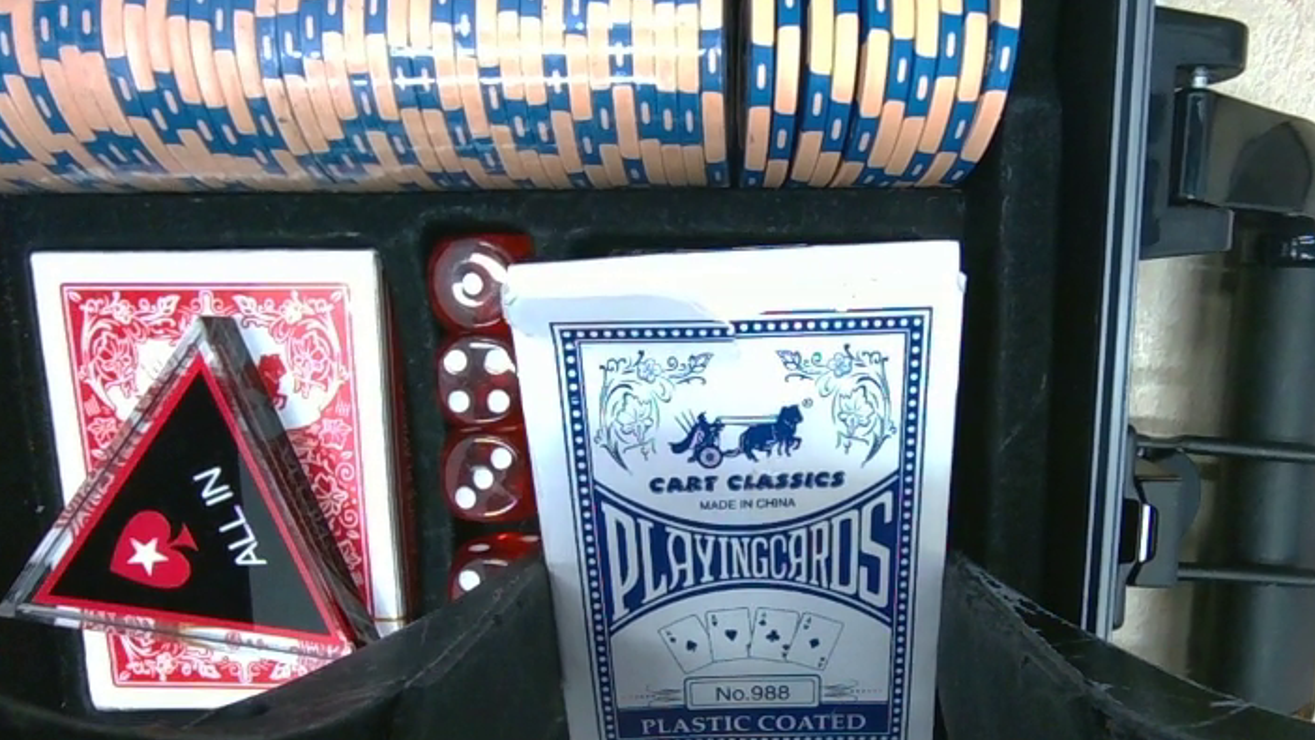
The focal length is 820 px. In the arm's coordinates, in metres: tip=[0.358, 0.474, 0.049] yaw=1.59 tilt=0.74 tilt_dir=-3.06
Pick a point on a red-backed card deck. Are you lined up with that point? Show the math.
Red-backed card deck: pixel (120, 300)
Spot straight below the gripper: (751, 578)
Error right in the image ≈ -0.117 m
Error up in the image ≈ 0.051 m
Image right, in the arm's axes = (cos(yaw), sin(yaw)) = (cos(1.59), sin(1.59)) = (-0.019, 1.000)
Image up, in the arm's axes = (-sin(yaw), cos(yaw)) = (-1.000, -0.019)
Move = error right × image right + error up × image up = -0.117 × (-0.019, 1.000) + 0.051 × (-1.000, -0.019) = (-0.049, -0.118) m
Goal = tip + move = (0.358, 0.474) + (-0.049, -0.118) = (0.309, 0.356) m
Length of the move = √((-0.049)² + (-0.118)²) = 0.128 m
Lined up (within 0.02 m)? 0.128 ≥ 0.02, so no
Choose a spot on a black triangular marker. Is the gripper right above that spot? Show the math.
Black triangular marker: pixel (188, 553)
Spot straight below the gripper: (751, 578)
Error right in the image ≈ -0.103 m
Error up in the image ≈ 0.005 m
Image right, in the arm's axes = (cos(yaw), sin(yaw)) = (cos(1.59), sin(1.59)) = (-0.019, 1.000)
Image up, in the arm's axes = (-sin(yaw), cos(yaw)) = (-1.000, -0.019)
Move = error right × image right + error up × image up = -0.103 × (-0.019, 1.000) + 0.005 × (-1.000, -0.019) = (-0.003, -0.103) m
Goal = tip + move = (0.358, 0.474) + (-0.003, -0.103) = (0.355, 0.371) m
Length of the move = √((-0.003)² + (-0.103)²) = 0.103 m
Lined up (within 0.02 m)? 0.103 ≥ 0.02, so no
